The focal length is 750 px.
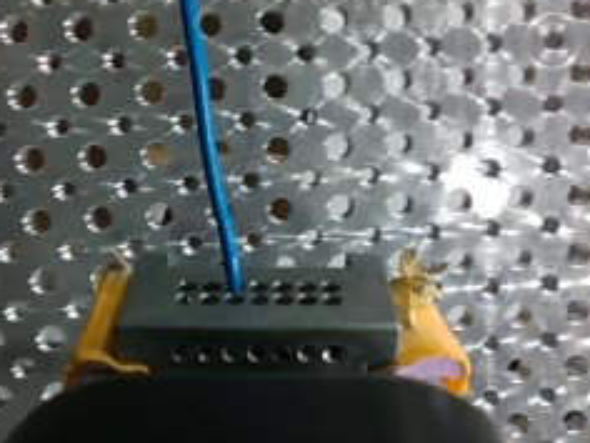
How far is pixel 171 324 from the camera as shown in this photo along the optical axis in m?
0.11

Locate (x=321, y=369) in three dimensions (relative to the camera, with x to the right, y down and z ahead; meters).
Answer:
(0.004, 0.022, 0.112)

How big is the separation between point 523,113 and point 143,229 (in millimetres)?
136

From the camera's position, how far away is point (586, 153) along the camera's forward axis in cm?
27.0

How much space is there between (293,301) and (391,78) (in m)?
0.16

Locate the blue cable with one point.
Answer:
(211, 133)

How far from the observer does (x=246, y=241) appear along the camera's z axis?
0.26 m

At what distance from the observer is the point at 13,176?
0.25 meters

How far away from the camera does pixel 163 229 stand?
0.844 feet

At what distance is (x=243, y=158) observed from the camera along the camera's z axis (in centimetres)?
26.0

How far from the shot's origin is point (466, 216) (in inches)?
10.66

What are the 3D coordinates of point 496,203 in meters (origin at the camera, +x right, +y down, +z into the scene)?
(0.071, -0.006, 0.271)

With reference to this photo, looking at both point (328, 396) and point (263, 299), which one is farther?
point (263, 299)

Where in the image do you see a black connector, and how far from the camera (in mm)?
[253, 314], 111 mm

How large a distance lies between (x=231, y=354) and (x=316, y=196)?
6.21 inches

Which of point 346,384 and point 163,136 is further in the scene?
point 163,136

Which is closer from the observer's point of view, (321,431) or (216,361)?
(321,431)

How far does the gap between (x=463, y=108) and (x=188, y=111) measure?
94 mm

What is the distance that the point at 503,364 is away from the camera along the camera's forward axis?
27.8 centimetres
